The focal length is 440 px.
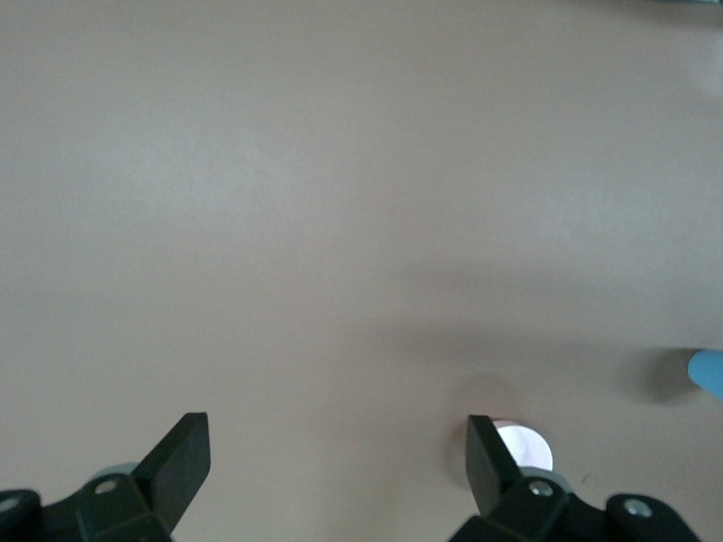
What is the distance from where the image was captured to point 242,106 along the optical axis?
0.58m

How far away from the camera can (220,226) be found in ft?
1.97

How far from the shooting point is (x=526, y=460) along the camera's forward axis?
639mm

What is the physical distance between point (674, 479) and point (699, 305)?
26.8cm

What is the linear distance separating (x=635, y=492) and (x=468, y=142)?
0.58 meters

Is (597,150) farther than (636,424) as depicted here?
No

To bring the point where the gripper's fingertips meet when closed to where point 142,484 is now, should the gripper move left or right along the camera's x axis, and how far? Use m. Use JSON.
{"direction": "left", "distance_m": 0.048}

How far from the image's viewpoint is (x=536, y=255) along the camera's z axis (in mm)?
616

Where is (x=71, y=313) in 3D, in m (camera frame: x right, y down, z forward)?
(-0.409, 0.052, 0.605)

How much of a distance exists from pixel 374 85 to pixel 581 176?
1.024 ft

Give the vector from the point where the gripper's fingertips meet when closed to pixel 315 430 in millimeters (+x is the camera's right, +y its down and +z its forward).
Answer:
(-61, 163, 470)

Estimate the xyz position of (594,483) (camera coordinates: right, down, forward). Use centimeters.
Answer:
(34.7, 31.5, 65.6)

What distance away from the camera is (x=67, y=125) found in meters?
0.58

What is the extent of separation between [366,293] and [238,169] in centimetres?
24.2

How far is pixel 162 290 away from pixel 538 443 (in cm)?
57.9

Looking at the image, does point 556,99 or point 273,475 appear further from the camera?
point 273,475

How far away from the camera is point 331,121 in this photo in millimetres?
589

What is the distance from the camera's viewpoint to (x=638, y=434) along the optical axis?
0.65 metres

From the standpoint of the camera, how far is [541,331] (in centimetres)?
62.8

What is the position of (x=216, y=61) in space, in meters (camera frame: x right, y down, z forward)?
(-0.197, -0.284, 0.576)

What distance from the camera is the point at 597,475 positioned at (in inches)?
25.78

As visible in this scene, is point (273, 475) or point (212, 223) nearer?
point (212, 223)

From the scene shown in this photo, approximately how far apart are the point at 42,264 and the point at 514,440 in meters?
0.71

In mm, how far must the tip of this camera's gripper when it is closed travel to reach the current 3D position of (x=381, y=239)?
459

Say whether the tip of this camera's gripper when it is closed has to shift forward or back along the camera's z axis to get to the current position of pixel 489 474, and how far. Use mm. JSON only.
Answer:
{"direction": "back", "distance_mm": 44}
